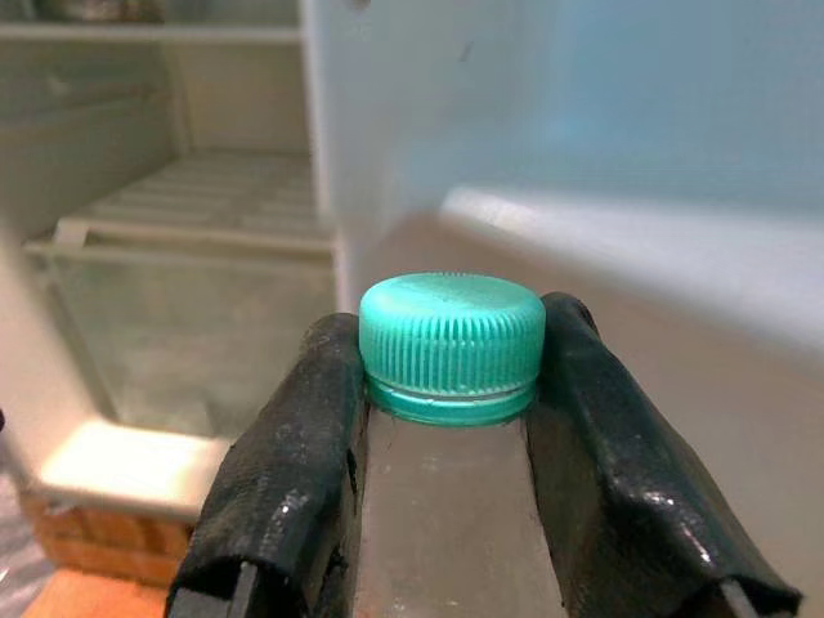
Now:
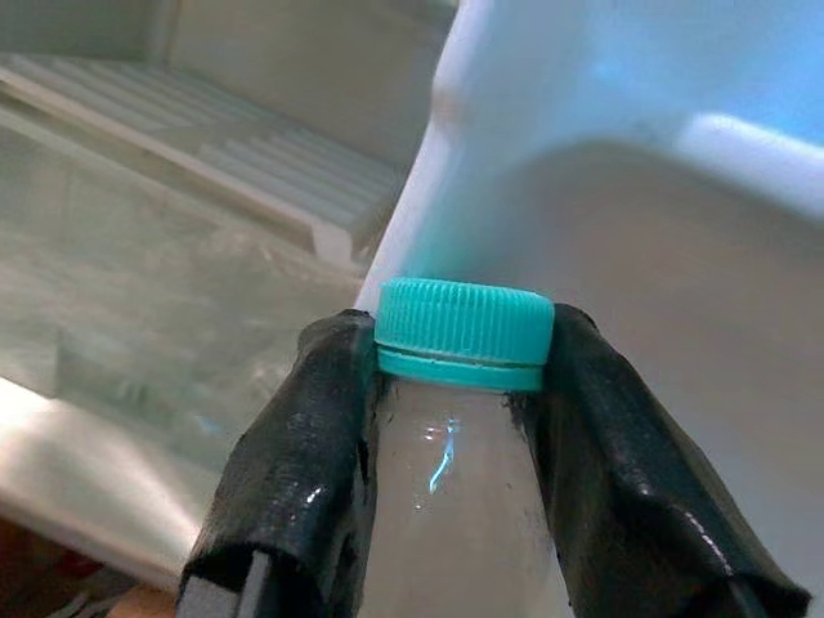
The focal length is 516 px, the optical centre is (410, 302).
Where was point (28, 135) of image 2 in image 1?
[126, 259]
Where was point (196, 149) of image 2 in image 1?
[238, 224]
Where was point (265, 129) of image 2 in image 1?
[283, 179]
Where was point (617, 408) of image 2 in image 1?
on the gripper
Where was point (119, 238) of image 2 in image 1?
[212, 308]
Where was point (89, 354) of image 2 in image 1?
[226, 398]
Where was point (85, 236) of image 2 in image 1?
[189, 315]
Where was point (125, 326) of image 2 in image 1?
[242, 369]
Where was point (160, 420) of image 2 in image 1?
hidden
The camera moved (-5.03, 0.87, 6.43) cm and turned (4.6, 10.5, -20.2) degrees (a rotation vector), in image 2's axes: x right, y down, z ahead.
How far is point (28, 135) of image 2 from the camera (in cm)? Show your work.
Same point in image 1: (126, 259)
Lens distortion: small
Without the rotation = (126, 259) rotated by (-4.6, -10.5, 20.2) degrees = (24, 173)
Parallax in y = 173 - 135 = 38 px
Pixels from centre = 173 - 302 = -129 px
Depth = (focal length * move down - pixels from centre * move ahead) / parallax = (516 * 0.87 - (-129) * 6.43) / 38 = (448.92 - (-829.47)) / 38 = 1278.39 / 38 = 33.6 cm
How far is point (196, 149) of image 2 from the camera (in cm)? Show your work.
Same point in image 1: (238, 224)
Lens distortion: small
Without the rotation = (238, 224) rotated by (-4.6, -10.5, 20.2) degrees = (164, 186)
Parallax in y = 186 - 149 = 37 px
Pixels from centre = 186 - 302 = -116 px
Depth = (focal length * move down - pixels from centre * move ahead) / parallax = (516 * 0.87 - (-116) * 6.43) / 37 = (448.92 - (-745.88)) / 37 = 1194.8 / 37 = 32.3 cm
